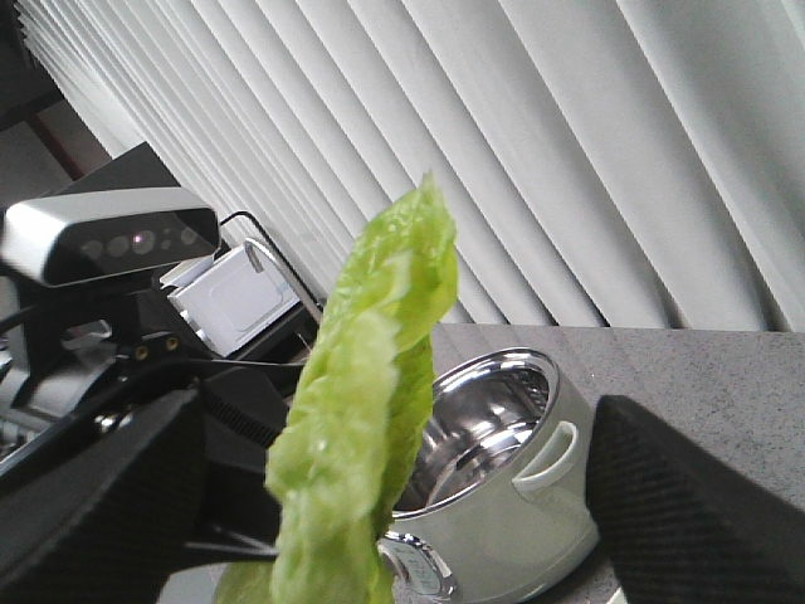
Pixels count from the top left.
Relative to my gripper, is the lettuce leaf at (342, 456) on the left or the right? left
